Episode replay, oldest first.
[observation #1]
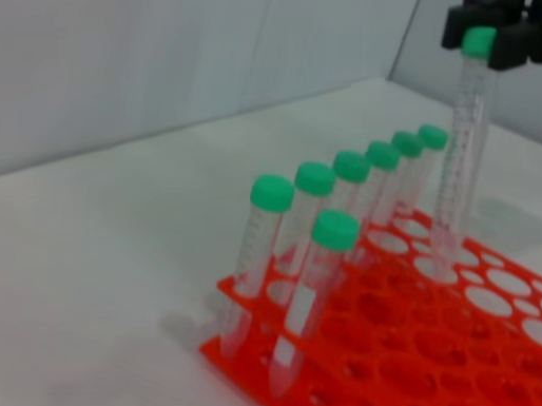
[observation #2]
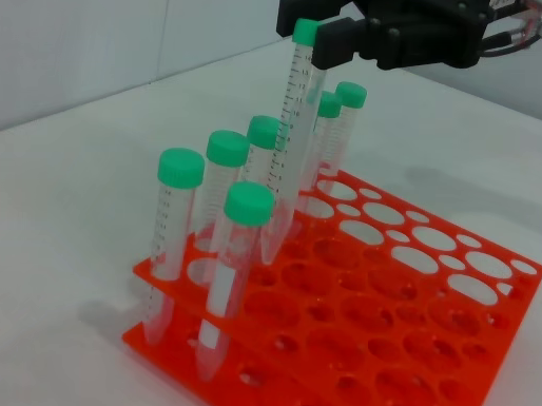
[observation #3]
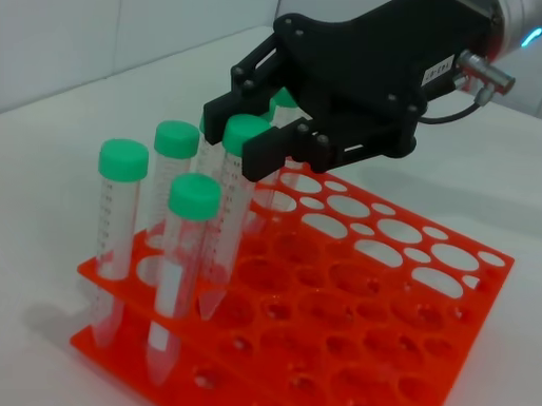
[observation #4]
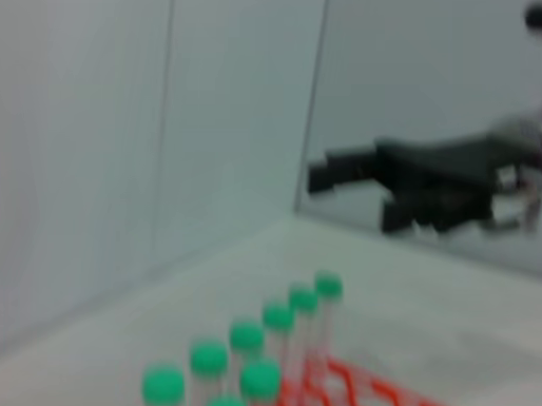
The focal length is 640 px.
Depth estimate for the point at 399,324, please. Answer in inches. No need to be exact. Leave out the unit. 27
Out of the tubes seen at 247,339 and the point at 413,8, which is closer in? tubes seen at 247,339
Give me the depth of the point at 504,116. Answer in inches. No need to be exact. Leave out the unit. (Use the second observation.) 34
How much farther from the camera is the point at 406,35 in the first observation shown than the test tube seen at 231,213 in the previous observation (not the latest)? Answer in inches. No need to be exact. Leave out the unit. 27
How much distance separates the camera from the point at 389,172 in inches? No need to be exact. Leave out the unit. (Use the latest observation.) 20
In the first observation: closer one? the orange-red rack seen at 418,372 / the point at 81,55 orange-red rack seen at 418,372
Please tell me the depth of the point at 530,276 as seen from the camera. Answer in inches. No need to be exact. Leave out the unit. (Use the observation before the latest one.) 20
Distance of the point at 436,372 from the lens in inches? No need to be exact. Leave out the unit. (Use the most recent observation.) 24
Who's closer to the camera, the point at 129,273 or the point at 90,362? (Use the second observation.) point at 90,362
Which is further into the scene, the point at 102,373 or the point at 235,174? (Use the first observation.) point at 235,174
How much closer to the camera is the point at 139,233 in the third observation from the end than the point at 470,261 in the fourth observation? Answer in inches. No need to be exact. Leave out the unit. 21
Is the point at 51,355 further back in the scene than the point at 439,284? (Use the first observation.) nope
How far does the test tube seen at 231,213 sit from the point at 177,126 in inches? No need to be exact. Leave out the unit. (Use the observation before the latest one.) 2
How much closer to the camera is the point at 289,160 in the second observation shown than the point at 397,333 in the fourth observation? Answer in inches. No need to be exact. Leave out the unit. 14
